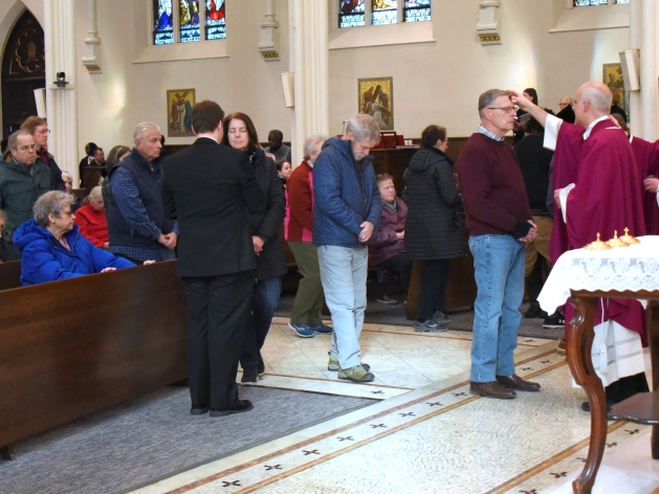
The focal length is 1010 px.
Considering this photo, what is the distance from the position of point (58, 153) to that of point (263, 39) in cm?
559

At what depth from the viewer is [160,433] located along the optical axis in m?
5.16

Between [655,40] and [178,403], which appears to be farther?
[655,40]

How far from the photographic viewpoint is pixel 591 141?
4978mm

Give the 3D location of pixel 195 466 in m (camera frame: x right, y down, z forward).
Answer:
(-0.59, 0.97, 4.53)

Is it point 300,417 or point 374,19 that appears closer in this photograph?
point 300,417

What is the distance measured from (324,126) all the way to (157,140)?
559 centimetres

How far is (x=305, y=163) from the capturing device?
292 inches

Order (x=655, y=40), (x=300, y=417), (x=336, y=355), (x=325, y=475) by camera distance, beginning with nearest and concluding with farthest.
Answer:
(x=325, y=475) → (x=300, y=417) → (x=336, y=355) → (x=655, y=40)

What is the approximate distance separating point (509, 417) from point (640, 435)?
26.9 inches

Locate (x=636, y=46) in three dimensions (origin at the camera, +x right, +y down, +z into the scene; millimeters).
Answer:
(2991, -1955, 9814)

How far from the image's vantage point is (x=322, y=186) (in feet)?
19.4

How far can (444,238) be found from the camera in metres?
7.52

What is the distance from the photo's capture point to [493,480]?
13.6 feet

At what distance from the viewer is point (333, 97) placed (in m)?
16.9

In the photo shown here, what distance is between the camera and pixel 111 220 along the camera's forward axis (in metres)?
6.33

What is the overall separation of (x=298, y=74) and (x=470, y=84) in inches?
185

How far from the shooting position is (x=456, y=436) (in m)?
4.82

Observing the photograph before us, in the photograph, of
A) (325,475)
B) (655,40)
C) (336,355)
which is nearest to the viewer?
(325,475)

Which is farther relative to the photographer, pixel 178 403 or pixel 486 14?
pixel 486 14

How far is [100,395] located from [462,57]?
11.4 metres

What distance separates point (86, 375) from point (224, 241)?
3.23 feet

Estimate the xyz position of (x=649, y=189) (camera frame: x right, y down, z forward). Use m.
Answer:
(1.73, -0.31, 5.45)
